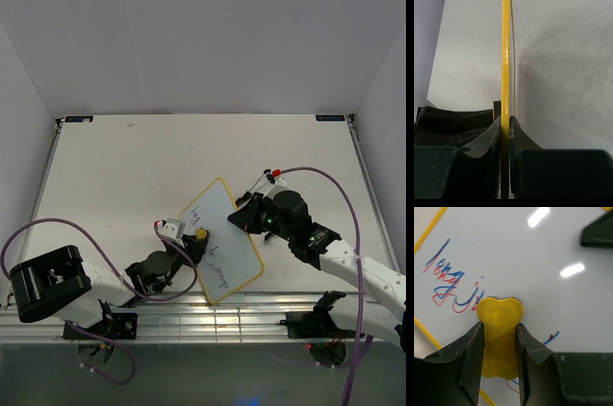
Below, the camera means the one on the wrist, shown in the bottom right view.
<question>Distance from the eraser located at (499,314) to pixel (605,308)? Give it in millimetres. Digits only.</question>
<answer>94</answer>
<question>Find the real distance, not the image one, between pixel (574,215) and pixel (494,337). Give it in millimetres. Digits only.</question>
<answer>124</answer>
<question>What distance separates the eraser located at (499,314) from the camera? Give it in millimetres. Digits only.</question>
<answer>134</answer>
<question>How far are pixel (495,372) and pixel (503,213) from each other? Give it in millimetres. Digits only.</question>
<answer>145</answer>
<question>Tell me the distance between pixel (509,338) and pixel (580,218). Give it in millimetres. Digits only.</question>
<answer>118</answer>
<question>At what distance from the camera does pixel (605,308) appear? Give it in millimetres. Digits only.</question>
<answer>146</answer>
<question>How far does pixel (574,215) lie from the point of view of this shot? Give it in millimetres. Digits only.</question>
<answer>141</answer>
